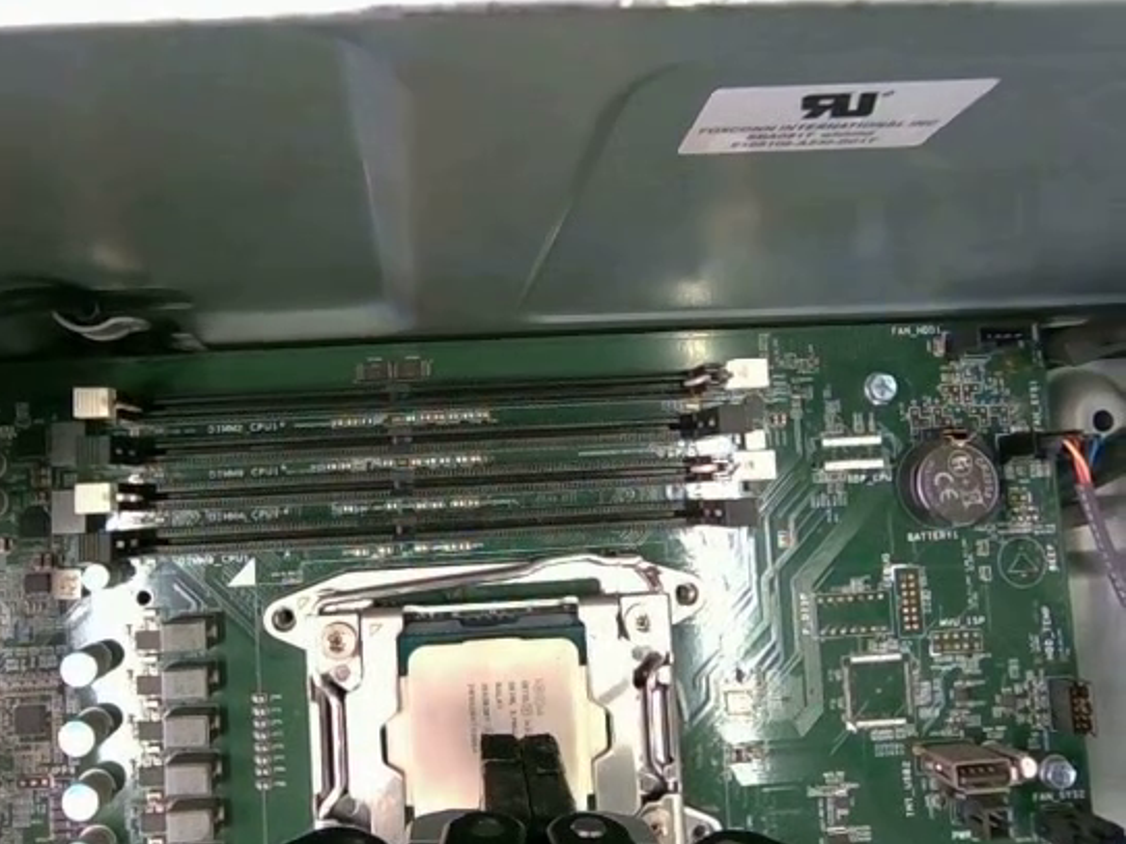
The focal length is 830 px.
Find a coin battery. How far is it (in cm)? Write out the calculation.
Location: (944, 475)
Edges: (899, 487), (998, 473)
Size in the image = sqrt((998 - 899)^2 + (487 - 473)^2) = 100 px
Actual size: about 2.3 cm
Depth = focal length * actual size / size in the image = 830 * 2.3 / 100 = 19.1 cm
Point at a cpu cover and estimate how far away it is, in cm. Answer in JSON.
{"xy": [343, 724], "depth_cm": 18.3}
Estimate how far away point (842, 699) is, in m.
0.194
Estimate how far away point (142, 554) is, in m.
0.186
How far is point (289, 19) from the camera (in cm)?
4.7
